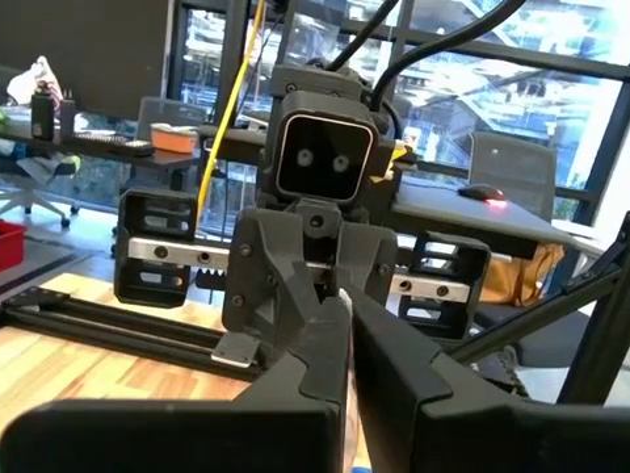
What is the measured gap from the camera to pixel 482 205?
1020 mm

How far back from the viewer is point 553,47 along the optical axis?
2895 mm

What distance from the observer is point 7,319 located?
0.524 meters

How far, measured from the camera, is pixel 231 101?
0.830 meters

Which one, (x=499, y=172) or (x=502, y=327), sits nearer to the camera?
(x=502, y=327)

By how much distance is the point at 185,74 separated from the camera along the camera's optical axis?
9.676 ft

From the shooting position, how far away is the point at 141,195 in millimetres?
199

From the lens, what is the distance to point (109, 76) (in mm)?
2766

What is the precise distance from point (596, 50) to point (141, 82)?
3.021 metres

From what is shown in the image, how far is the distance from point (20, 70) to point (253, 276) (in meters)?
3.390

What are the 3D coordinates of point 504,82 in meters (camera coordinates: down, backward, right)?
(-1.067, -2.988, 1.309)

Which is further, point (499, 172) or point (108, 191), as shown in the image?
point (108, 191)

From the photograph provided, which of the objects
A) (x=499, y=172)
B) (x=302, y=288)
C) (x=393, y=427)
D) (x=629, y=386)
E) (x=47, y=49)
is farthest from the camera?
(x=47, y=49)

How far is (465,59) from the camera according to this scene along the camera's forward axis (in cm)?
297.7

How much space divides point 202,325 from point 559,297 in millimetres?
465

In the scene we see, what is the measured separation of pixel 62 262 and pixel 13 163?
76.1cm

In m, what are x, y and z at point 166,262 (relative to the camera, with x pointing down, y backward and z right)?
(0.013, -0.213, -0.076)

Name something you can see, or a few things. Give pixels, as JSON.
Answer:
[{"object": "clear bag", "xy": [349, 305]}]
